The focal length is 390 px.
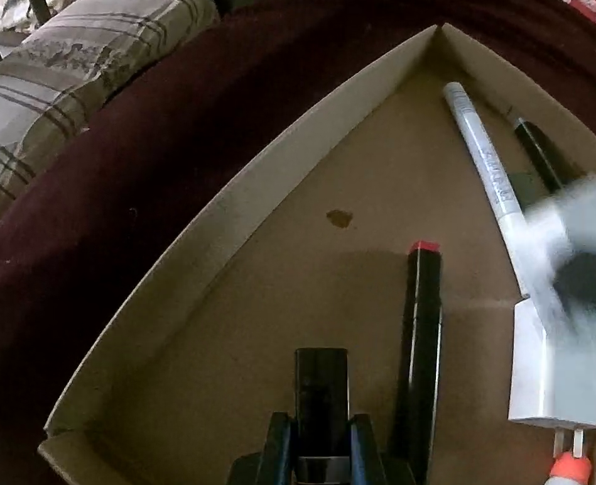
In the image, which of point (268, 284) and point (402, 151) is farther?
point (402, 151)

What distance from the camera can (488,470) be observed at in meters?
0.13

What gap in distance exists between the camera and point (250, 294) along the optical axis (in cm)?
15.3

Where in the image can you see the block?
[575,217]

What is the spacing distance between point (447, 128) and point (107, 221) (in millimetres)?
193

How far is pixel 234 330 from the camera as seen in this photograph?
0.15 m

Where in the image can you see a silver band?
[323,469]

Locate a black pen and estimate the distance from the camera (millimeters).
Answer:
[541, 151], 210 millimeters

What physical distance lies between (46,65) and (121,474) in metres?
0.58

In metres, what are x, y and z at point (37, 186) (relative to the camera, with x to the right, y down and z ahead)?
(-0.129, -0.034, 0.160)

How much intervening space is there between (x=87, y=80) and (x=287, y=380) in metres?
0.49

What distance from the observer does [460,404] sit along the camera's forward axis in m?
0.14

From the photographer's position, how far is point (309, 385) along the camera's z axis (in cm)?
10.9

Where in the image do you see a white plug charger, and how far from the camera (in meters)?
(556, 381), 0.126 meters

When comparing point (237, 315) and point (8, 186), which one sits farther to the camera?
point (8, 186)

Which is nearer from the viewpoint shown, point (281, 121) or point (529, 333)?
point (529, 333)

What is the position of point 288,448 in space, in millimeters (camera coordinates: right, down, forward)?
(-3, 54, 93)

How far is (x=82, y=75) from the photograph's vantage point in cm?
43.1

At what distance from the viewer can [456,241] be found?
0.18 m

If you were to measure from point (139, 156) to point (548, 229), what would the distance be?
0.553ft

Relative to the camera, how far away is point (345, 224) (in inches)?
6.85

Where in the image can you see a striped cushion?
(9, 136)

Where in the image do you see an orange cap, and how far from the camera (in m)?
[571, 468], 0.117 m
